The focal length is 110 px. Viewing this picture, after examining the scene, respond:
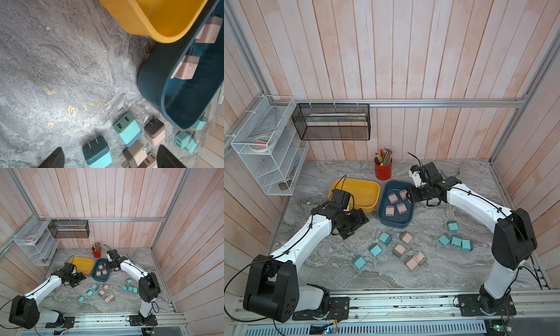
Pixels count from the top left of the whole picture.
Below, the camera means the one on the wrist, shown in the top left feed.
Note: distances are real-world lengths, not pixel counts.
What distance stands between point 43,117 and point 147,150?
271 mm

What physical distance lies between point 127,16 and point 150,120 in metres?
0.220

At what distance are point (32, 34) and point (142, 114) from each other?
0.735ft

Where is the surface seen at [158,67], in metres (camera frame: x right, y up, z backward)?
(0.066, 0.022, -0.160)

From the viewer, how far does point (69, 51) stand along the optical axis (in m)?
0.138

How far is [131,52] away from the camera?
0.598 feet

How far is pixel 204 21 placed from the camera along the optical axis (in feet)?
0.461

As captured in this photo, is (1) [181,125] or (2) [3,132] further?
(1) [181,125]

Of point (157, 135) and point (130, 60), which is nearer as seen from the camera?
point (130, 60)

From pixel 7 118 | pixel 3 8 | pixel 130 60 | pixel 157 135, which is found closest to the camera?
pixel 3 8

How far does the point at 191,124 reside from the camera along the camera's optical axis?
225 mm

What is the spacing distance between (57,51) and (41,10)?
0.040m

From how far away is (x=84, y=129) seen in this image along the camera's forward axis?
0.181m

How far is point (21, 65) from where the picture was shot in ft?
0.391

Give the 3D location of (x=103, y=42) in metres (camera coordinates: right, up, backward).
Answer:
(-0.012, 0.053, -0.156)

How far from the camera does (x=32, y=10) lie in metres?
0.111

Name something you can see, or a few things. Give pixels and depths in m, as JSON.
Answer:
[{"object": "teal plug", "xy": [97, 156], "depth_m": 0.175}]

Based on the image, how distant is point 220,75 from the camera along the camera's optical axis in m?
0.233
